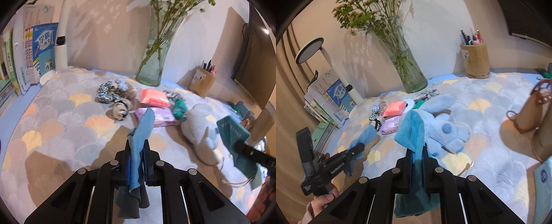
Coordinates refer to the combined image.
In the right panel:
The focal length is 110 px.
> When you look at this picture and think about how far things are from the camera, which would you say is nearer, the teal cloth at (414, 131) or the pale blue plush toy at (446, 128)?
the teal cloth
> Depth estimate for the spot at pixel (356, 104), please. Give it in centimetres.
approx. 52.5cm
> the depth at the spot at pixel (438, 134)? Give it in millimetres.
approx. 173mm
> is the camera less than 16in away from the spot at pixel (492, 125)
yes
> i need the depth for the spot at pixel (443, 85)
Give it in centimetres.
approx. 33.0cm
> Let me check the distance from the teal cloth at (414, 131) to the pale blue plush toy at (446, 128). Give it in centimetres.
approx. 7.7cm
